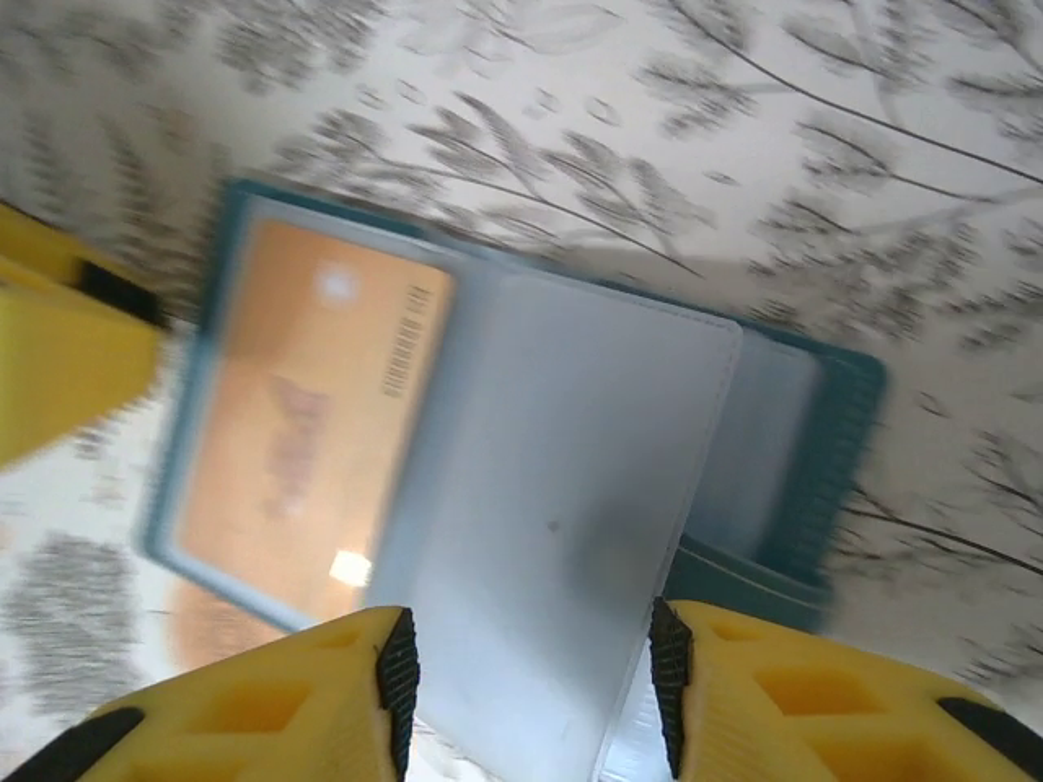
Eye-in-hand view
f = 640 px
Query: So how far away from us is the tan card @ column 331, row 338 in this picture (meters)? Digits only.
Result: 0.146
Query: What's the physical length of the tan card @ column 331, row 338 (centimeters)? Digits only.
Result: 8.6
